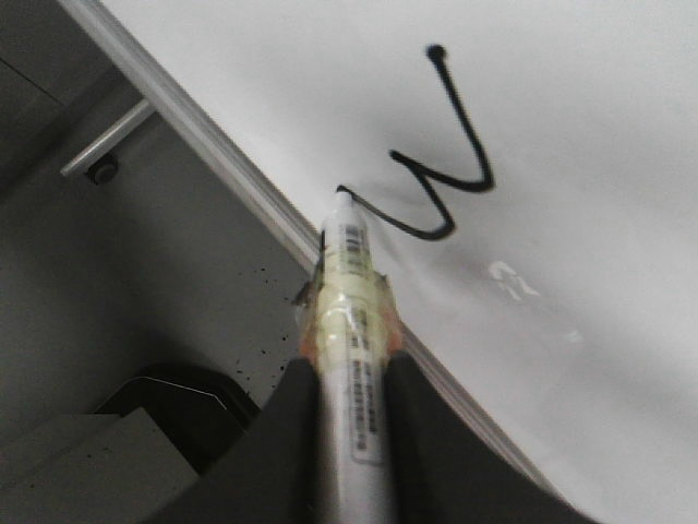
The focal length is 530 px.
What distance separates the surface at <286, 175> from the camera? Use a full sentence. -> The distance between the lens and the surface at <286, 175> is 0.196 meters.
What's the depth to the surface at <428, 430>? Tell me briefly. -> The scene depth at the surface at <428, 430> is 0.083 meters.
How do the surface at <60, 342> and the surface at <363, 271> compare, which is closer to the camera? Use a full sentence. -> Between the surface at <60, 342> and the surface at <363, 271>, the one closer to the camera is the surface at <363, 271>.
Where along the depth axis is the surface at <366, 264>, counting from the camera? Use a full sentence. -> The camera is separated from the surface at <366, 264> by 0.139 meters.
